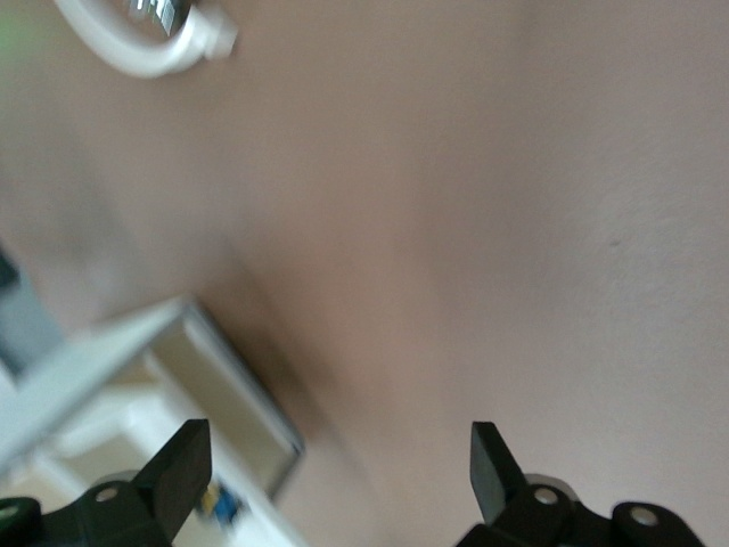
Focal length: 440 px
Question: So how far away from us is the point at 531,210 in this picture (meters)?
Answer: ~0.301 meters

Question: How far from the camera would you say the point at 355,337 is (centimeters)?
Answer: ~45.3 centimeters

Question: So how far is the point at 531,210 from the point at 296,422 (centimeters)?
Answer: ~44.5 centimeters

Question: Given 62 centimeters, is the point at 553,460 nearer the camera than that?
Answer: yes

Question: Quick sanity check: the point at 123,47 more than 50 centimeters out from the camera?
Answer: no

